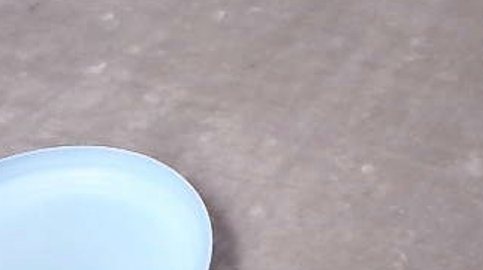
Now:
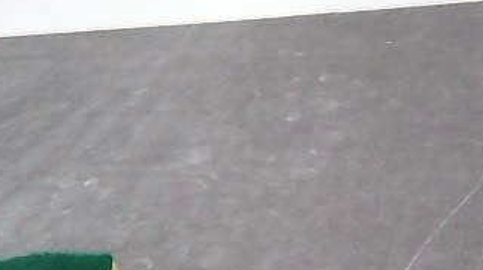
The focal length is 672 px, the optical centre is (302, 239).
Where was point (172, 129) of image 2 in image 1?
[451, 113]
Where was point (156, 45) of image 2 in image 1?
out of view
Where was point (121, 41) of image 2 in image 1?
out of view
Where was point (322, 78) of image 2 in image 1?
out of view
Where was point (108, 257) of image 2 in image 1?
out of view
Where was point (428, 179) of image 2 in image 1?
out of view
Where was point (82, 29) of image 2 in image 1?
out of view
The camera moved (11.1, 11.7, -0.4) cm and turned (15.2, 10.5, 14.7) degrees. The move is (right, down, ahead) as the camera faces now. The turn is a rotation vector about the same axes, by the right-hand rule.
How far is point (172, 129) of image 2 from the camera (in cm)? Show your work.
Match in image 1: (451, 113)
Lens distortion: small
With the camera's turn undone = (451, 113) rotated by (-15.2, -10.5, -14.7) degrees = (312, 275)
Parallax in y = 275 - 129 = 146 px
Pixels from centre = 275 - 239 = 36 px
Depth = (focal length * move down - pixels from centre * move ahead) / parallax = (672 * 11.7 - 36 * (-0.4)) / 146 = (7862.4 - (-14.4)) / 146 = 7876.8 / 146 = 54.0 cm
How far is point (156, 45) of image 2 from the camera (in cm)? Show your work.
Match in image 1: out of view, so can't triangulate
Estimated depth ~ 72.7 cm
